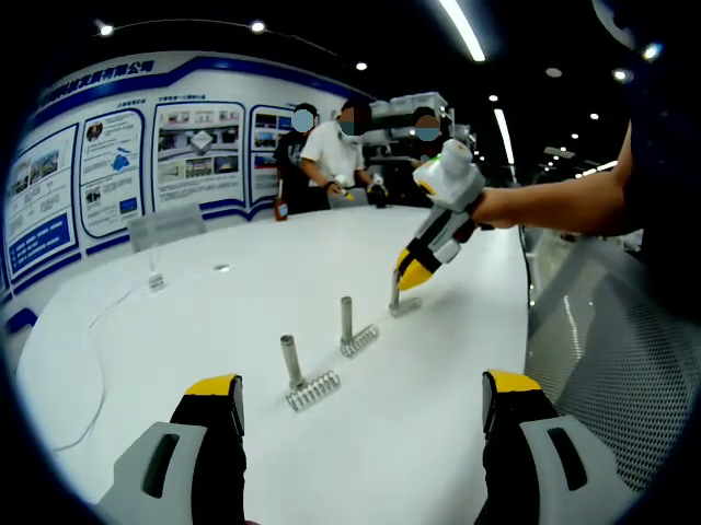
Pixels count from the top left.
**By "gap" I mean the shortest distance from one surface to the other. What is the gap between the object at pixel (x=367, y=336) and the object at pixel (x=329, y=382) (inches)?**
About 1.6in

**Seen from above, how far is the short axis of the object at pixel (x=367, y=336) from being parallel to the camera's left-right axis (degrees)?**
About 50°

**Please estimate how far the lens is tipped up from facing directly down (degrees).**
About 70°

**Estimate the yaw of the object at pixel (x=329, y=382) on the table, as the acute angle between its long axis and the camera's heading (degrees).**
About 49°

